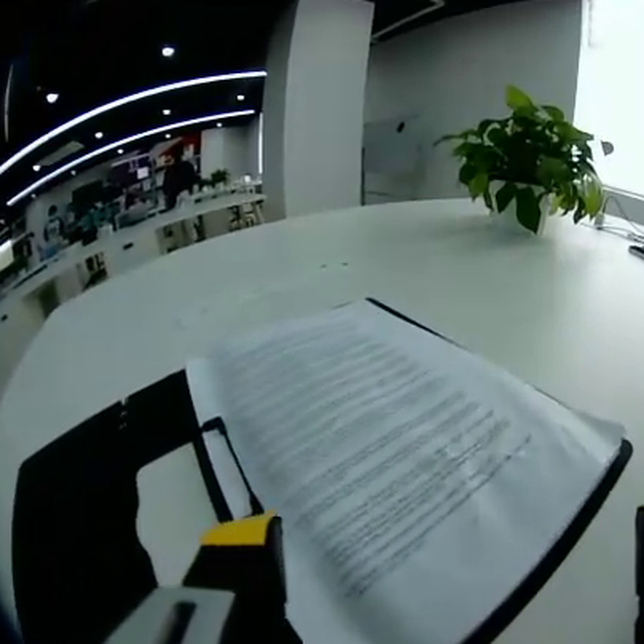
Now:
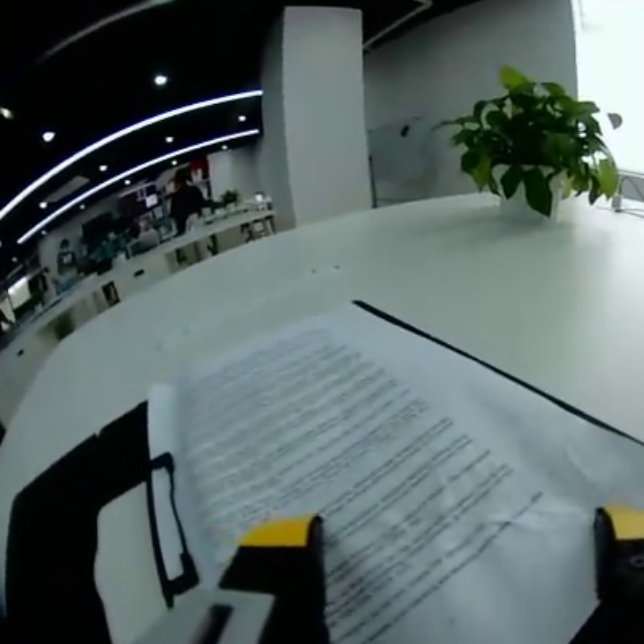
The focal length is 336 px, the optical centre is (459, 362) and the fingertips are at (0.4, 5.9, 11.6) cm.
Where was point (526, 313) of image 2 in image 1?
[515, 320]
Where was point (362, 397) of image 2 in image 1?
[393, 377]
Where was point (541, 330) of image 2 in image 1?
[527, 336]
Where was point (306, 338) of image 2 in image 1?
[336, 326]
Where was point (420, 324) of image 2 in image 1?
[429, 324]
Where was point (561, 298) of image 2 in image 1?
[544, 310]
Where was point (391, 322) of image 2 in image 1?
[404, 320]
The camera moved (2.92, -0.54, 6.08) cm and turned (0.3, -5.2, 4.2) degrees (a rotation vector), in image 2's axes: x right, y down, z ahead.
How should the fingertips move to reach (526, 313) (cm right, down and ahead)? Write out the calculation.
Match in image 1: (515, 320)
Lens distortion: too large to triangulate
Depth ~ 29.1 cm
Right of the camera ~ 5.9 cm
Down from the camera ~ -4.4 cm
From the fingertips = (right, down, depth) - fingertips = (5.9, -4.4, 29.1) - (0.4, 5.9, 11.6) = (5.5, -10.3, 17.5) cm
Would the fingertips close on that exact spot? no
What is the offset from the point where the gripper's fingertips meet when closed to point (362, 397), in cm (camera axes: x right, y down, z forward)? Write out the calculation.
Match in image 1: (393, 377)
Lens distortion: small
Corrected for the turn = (393, 377) rotated by (-0.3, 5.2, -4.2) degrees = (425, 382)
Parallax in x = 425 - 362 = 63 px
Pixels from centre = 425 - 459 = -34 px
Depth = (focal length * move right - pixels from centre * move ahead) / parallax = (336 * 2.92 - (-34) * 6.08) / 63 = (981.12 - (-206.72)) / 63 = 1187.84 / 63 = 18.9 cm
Right of the camera = (x - centre x) * depth / focal length = (362 - 459) * 18.9 / 336 = -5.5 cm
Down from the camera = (y - centre y) * depth / focal length = (397 - 362) * 18.9 / 336 = 2.0 cm
From the fingertips = (right, down, depth) - fingertips = (-5.5, 2.0, 18.9) - (0.4, 5.9, 11.6) = (-5.9, -3.9, 7.3) cm
Would the fingertips close on that exact spot? no
